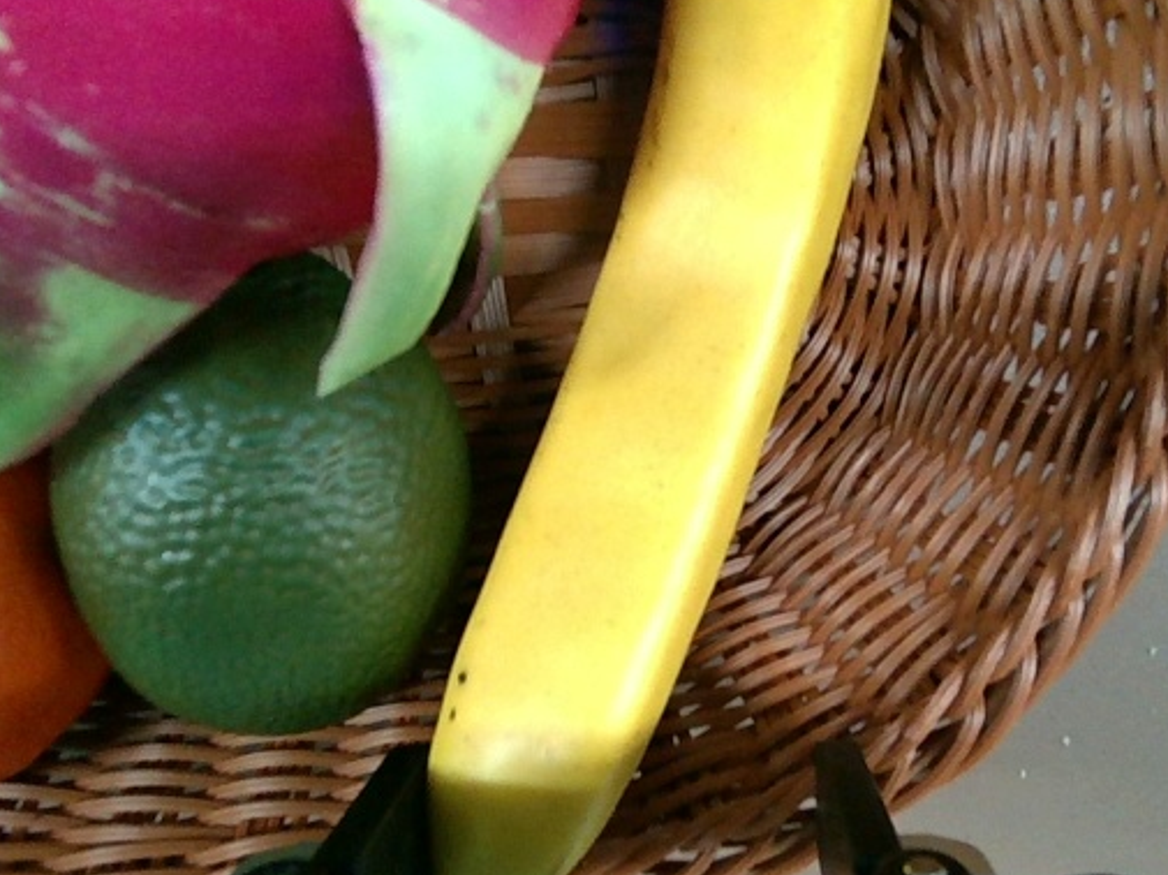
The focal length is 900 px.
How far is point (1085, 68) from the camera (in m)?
0.142
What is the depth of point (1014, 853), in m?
0.236
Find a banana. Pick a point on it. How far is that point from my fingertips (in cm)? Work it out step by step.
Where the fingertips would meet: pixel (626, 776), depth ≈ 16.4 cm
Banana: pixel (683, 399), depth ≈ 13.5 cm
Ahead = object depth - fingertip depth = 13.5 - 16.4 = -2.9 cm
Right of the fingertips ≈ 1.0 cm
Down from the fingertips ≈ -6.7 cm
Total distance = √(ahead² + right² + down²) = √((-2.9)² + 1.0² + (-6.7)²) = 7.4 cm
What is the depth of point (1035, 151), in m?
0.154
